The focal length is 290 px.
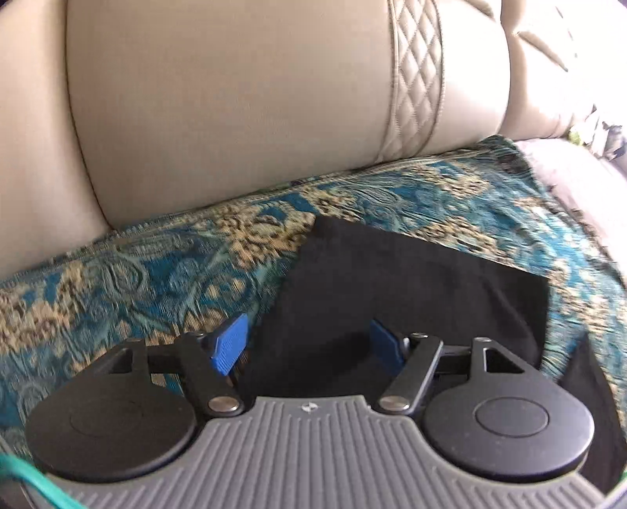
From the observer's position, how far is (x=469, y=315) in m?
0.183

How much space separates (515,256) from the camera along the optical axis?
233 millimetres

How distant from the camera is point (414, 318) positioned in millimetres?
178

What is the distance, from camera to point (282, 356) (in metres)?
0.154

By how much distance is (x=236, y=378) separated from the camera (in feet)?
0.441

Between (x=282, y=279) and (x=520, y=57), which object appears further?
(x=520, y=57)

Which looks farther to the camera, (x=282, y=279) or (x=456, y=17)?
(x=456, y=17)

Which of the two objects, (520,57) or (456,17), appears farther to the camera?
(520,57)

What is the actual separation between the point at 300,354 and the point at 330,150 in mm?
210

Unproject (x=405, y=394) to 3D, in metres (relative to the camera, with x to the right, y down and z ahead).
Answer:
(0.022, 0.034, 0.060)

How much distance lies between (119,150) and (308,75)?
177 millimetres

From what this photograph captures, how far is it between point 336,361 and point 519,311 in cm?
15.4

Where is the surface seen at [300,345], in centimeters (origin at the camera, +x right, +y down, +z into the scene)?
(-0.6, 5.5, 16.0)

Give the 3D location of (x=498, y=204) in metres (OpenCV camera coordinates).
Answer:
(0.217, -0.051, 0.287)

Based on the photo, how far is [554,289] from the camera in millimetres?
215

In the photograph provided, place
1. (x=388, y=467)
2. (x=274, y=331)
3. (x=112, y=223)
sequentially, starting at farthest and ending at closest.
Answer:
(x=112, y=223)
(x=274, y=331)
(x=388, y=467)

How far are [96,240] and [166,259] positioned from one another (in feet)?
0.339

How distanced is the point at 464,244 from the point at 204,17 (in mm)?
293

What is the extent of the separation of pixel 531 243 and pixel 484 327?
0.498 feet

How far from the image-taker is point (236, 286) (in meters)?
0.186

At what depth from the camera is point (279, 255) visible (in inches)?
8.21

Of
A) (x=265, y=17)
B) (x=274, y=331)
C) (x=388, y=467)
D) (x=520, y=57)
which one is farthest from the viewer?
(x=520, y=57)

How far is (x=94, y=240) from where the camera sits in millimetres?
227
